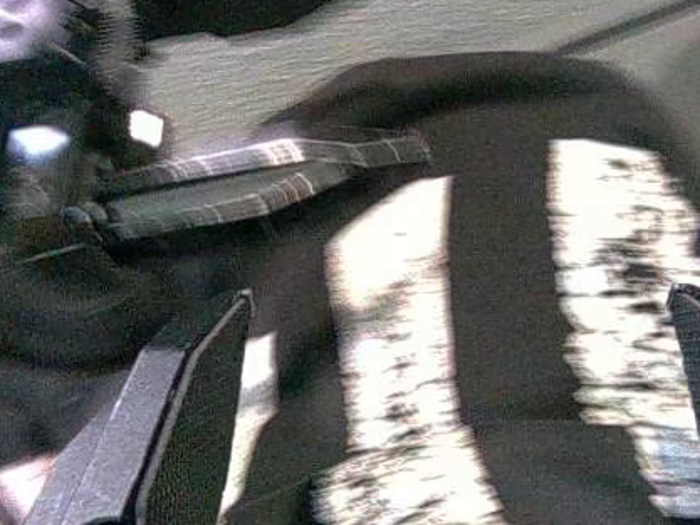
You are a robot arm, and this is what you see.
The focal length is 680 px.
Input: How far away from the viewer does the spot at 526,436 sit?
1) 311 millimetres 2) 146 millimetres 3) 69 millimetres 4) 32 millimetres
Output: 2)
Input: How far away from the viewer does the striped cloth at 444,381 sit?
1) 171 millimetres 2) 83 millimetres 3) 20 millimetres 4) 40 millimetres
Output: 1)
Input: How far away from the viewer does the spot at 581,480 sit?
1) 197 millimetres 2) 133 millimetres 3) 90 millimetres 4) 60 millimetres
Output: 2)
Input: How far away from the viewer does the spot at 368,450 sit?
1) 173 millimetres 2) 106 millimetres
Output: 1)
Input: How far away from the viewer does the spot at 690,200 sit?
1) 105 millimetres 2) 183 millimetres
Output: 2)
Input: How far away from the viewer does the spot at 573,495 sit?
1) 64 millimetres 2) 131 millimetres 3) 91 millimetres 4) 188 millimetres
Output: 2)
